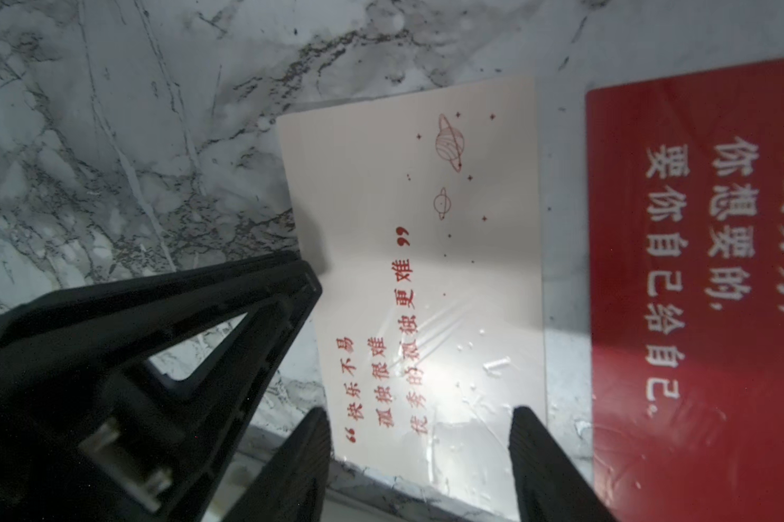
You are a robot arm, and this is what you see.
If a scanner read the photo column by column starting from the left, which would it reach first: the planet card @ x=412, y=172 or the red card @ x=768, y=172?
The planet card.
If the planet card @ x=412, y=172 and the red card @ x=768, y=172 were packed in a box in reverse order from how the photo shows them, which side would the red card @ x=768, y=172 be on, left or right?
Left.
